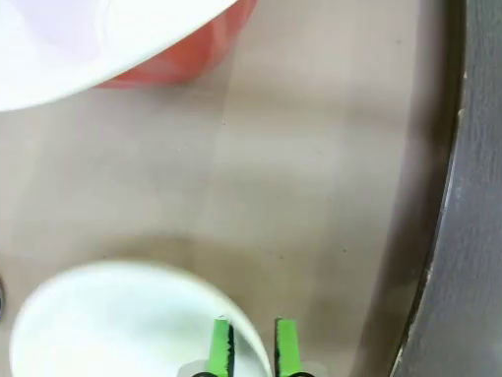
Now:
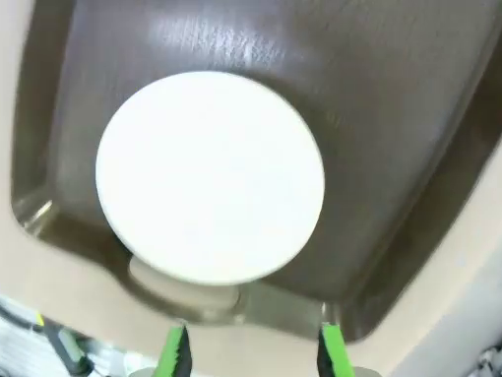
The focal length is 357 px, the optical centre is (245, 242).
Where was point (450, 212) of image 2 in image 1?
out of view
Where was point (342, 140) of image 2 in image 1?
out of view
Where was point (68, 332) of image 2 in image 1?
out of view
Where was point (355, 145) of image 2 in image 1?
out of view
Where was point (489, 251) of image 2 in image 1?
out of view
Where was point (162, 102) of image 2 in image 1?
out of view
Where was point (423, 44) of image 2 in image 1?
out of view
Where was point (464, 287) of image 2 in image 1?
out of view
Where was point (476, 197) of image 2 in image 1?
out of view
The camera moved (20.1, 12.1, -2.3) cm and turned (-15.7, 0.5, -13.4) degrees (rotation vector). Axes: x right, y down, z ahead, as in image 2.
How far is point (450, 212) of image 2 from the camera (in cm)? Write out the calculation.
Match in image 1: out of view, so can't triangulate
Estimated depth: about 19.3 cm
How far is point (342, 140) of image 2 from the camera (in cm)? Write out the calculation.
Match in image 1: out of view, so can't triangulate
Estimated depth: about 20.0 cm
